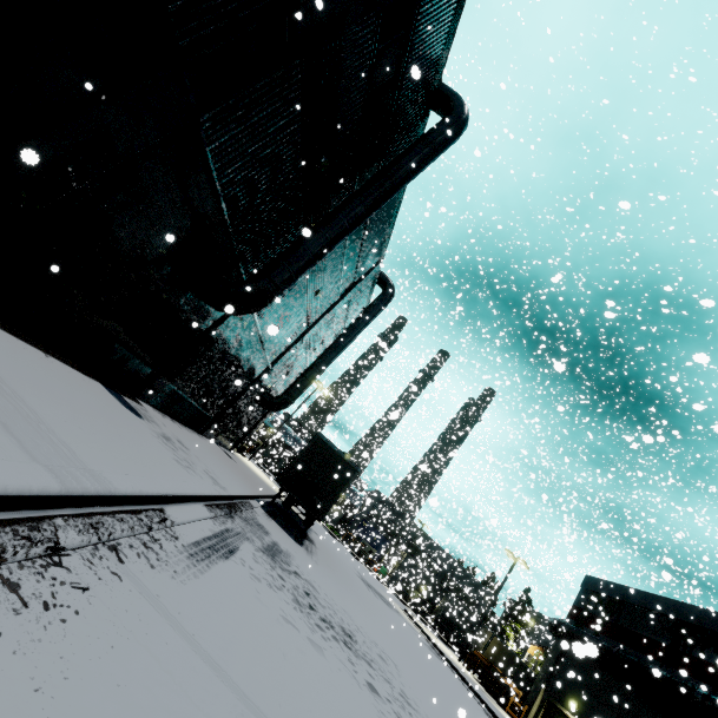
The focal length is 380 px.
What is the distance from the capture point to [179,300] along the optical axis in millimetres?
10737

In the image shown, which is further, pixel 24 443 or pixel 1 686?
pixel 24 443

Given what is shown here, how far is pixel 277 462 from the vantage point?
241 ft

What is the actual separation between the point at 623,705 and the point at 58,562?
97.5 feet

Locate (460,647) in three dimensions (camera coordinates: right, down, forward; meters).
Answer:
(13.62, 38.92, 51.67)

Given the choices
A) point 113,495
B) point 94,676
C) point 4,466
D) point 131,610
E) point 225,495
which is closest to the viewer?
point 94,676

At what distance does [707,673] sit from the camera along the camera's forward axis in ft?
60.7

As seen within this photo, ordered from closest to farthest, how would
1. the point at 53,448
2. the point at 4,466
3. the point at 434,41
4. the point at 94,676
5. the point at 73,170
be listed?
the point at 94,676
the point at 4,466
the point at 53,448
the point at 73,170
the point at 434,41

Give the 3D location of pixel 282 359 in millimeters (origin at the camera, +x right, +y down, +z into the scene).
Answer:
(-4420, -29, 21613)

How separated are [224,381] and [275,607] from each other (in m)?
12.6

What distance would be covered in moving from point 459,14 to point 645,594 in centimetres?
3189

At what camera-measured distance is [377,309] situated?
26361mm

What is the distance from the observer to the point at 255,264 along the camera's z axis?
12686 millimetres

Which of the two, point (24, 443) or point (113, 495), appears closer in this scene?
point (24, 443)

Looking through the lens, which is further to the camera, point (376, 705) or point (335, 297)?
point (335, 297)

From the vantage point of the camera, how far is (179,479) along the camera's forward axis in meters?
7.34

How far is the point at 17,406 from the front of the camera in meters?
4.09

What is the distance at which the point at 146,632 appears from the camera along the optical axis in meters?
3.17

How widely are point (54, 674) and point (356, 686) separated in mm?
5751

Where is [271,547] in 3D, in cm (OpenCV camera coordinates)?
(-246, 527, 1068)

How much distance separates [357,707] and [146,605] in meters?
4.01

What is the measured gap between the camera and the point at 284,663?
15.9 feet

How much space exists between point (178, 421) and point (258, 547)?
882 cm
